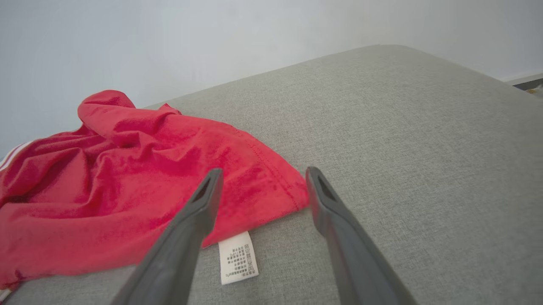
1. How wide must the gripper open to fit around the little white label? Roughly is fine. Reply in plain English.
Somewhere near 0.03 metres.
